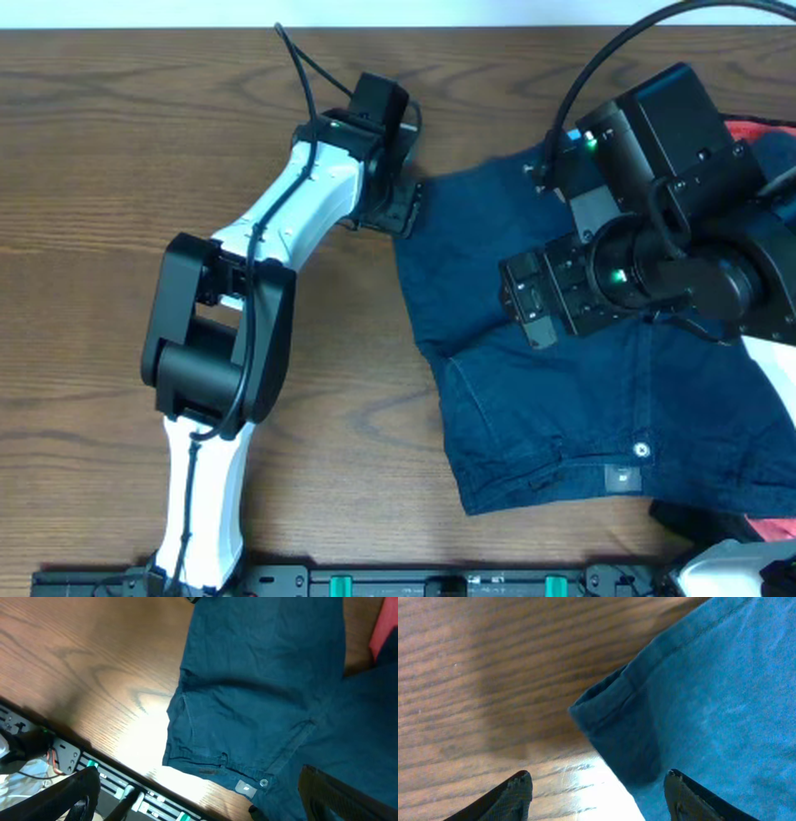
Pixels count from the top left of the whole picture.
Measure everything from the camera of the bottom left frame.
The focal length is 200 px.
the garment @ (261, 678) distance along gripper axis: 31.3 cm
required lateral move for the garment @ (261, 678): Right
